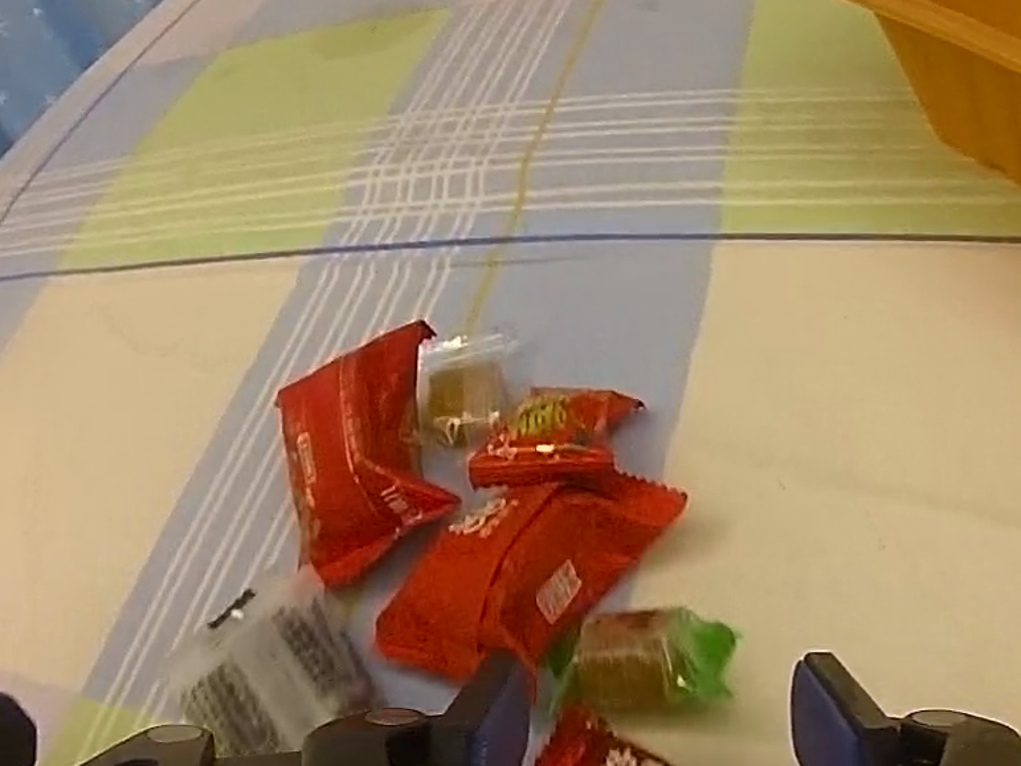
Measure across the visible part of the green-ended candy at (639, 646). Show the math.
Physical span ≈ 2.1 cm
Edge pixels: (637, 610), (644, 710)
Span in the image = √((644 − 637)² + (710 − 610)²) = 100 px
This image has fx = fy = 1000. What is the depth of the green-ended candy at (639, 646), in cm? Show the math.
Distance = focal length × physical span / span in the image = 1000 × 2.1 / 100 = 21.0 cm
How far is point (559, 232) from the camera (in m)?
0.316
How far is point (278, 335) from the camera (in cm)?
31.5
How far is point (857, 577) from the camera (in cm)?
21.9
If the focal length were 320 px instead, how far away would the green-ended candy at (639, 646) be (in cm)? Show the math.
Distance = focal length × physical span / span in the image = 320 × 2.1 / 100 = 6.7 cm
